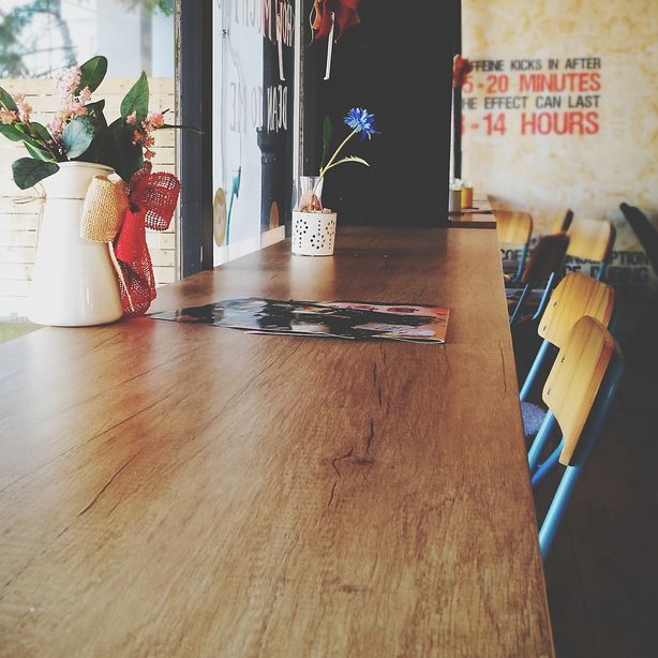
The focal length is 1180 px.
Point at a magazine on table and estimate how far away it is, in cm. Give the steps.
Pixel: (319, 319)
Edge pixels: (152, 312), (446, 326)
Size in the image = √((446 - 152)² + (326 - 312)²) = 294 px
Real size ≈ 29.1 cm
Distance from the camera = focal length × real size / size in the image = 1180 × 29.1 / 294 = 116.8 cm
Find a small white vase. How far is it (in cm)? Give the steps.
Pixel: (71, 257)
Edge pixels: (66, 161), (75, 326)
Size in the image = √((75 - 66)² + (326 - 161)²) = 165 px
Real size ≈ 15.2 cm
Distance from the camera = focal length × real size / size in the image = 1180 × 15.2 / 165 = 108.7 cm
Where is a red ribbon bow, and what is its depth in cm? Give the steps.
Pixel: (134, 239)
Edge pixels: (129, 316), (150, 166)
Size in the image = √((150 - 129)² + (316 - 166)²) = 151 px
Real size ≈ 14.7 cm
Distance from the camera = focal length × real size / size in the image = 1180 × 14.7 / 151 = 114.9 cm
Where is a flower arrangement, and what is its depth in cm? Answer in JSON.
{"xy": [74, 123], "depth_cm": 107.7}
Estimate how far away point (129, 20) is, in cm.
145.4
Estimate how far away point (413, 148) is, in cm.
252.5
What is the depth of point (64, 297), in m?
1.082
